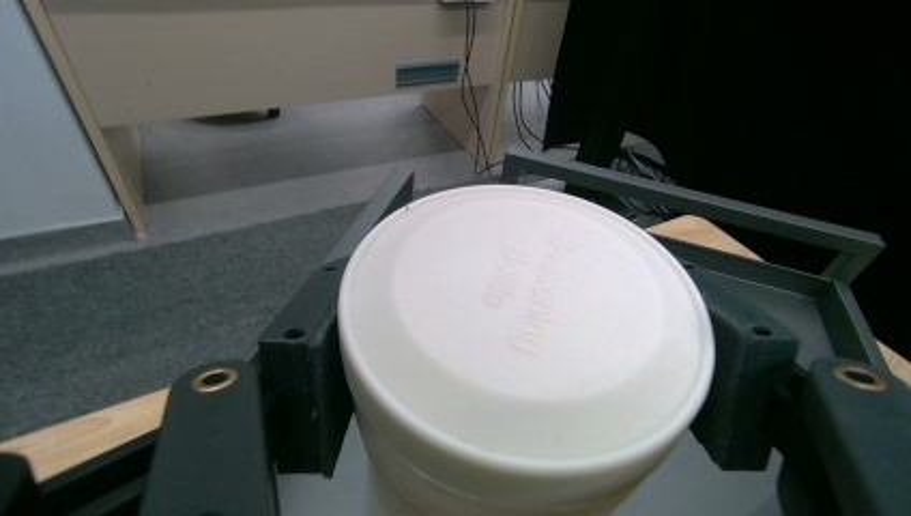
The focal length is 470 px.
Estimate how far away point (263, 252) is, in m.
1.486
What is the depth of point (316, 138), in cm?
202.8
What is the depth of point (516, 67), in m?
1.677
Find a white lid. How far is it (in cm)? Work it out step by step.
Location: (523, 317)
Opposite edges: (342, 326), (710, 326)
Size in the image = 710 - 342 = 368 px
True size ≈ 5.9 cm
Depth = focal length × true size / size in the image = 470 × 5.9 / 368 = 7.5 cm
